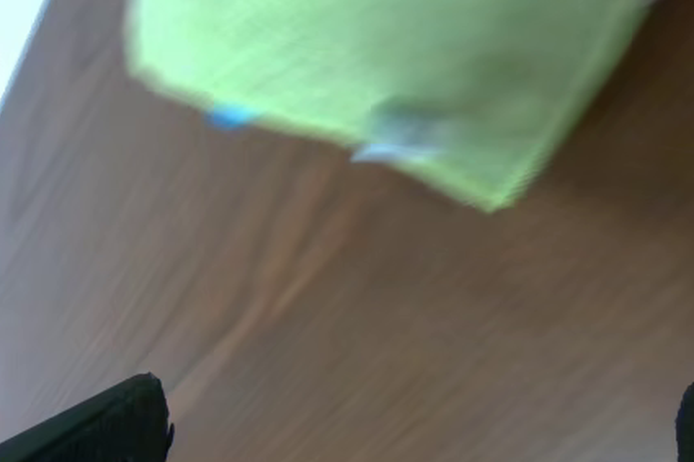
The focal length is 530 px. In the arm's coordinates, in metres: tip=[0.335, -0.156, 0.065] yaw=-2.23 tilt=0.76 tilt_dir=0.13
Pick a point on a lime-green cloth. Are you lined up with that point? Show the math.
Lime-green cloth: pixel (304, 26)
Where the gripper would land if it went straight down: (564, 360)
Gap right in the image ≈ -0.063 m
Gap up in the image ≈ 0.101 m
Image right, in the arm's axes = (cos(yaw), sin(yaw)) = (cos(-2.23), sin(-2.23)) = (-0.612, -0.790)
Image up, in the arm's axes = (-sin(yaw), cos(yaw)) = (0.790, -0.612)
Move = gap right × image right + gap up × image up = -0.063 × (-0.612, -0.790) + 0.101 × (0.790, -0.612) = (0.118, -0.012) m
New position = tip + move = (0.335, -0.156) + (0.118, -0.012) = (0.453, -0.168) m
Length of the move = √(0.118² + (-0.012)²) = 0.119 m
Lined up (within 0.02 m)? 0.119 ≥ 0.02, so no
